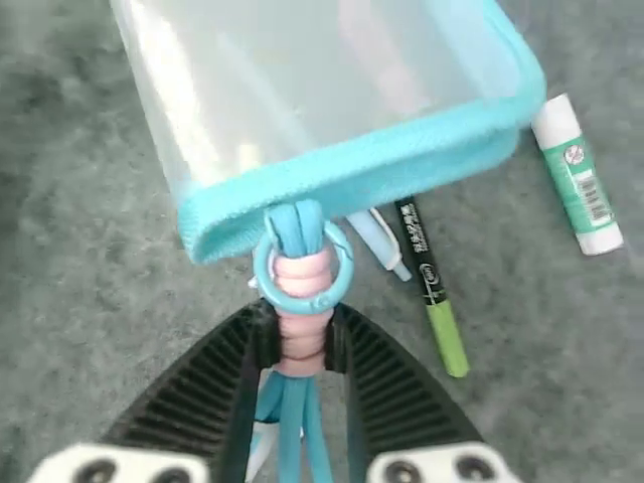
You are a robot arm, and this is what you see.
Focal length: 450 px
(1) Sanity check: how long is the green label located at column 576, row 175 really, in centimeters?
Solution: 4.7 centimeters
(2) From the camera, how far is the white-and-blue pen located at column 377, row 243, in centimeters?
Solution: 22.3 centimeters
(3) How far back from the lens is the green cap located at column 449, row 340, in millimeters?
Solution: 230 millimeters
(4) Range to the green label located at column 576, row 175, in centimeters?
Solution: 23.6 centimeters
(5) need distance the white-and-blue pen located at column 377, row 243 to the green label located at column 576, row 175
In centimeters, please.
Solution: 11.0 centimeters
